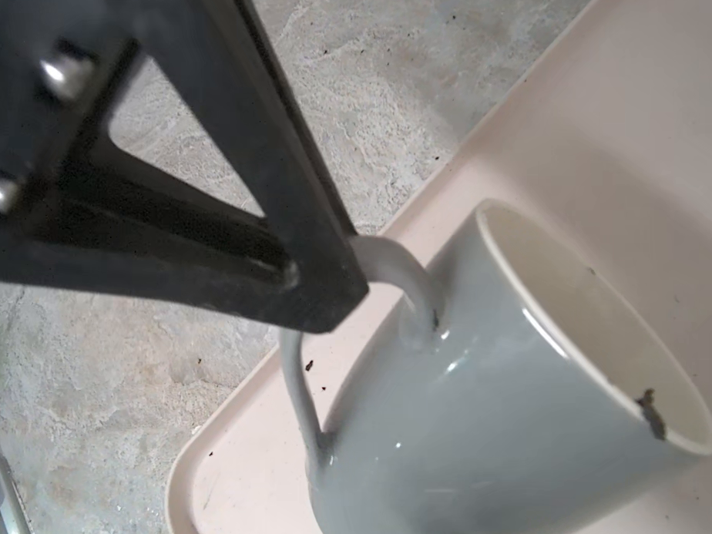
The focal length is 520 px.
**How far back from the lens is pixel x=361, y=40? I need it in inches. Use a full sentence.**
The distance between the lens and pixel x=361, y=40 is 13.5 inches.

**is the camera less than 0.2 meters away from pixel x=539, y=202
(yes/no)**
no

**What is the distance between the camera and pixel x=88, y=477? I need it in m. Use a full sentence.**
Pixel x=88, y=477 sits 0.298 meters from the camera.

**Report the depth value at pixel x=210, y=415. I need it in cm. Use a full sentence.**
The camera sees pixel x=210, y=415 at a depth of 28.5 centimeters.

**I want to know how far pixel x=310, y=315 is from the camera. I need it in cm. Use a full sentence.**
The camera is separated from pixel x=310, y=315 by 10.7 centimeters.

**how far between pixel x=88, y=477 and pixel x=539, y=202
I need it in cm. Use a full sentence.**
In the real scene, pixel x=88, y=477 and pixel x=539, y=202 are separated by 29.6 centimeters, point to point.

